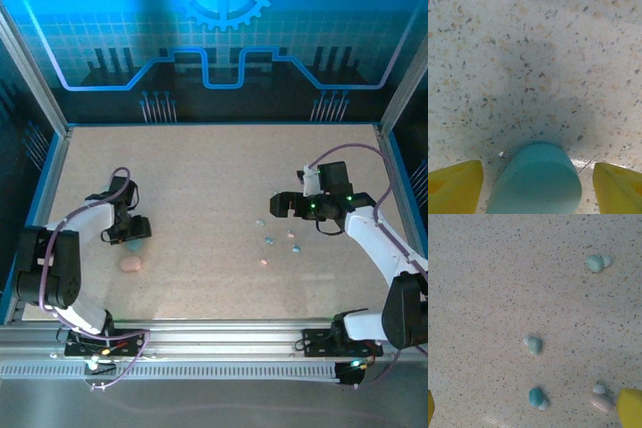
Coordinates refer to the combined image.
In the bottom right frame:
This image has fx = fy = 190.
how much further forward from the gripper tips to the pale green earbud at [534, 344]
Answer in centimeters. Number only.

12.6

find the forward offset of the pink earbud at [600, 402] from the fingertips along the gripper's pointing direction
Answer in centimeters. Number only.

6.7

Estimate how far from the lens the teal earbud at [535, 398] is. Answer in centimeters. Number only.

21.4

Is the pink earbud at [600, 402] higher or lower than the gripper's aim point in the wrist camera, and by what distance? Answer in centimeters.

7.8 down

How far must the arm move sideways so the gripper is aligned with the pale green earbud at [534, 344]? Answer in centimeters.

1.3 right

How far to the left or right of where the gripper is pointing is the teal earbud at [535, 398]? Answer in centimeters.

1.4 right

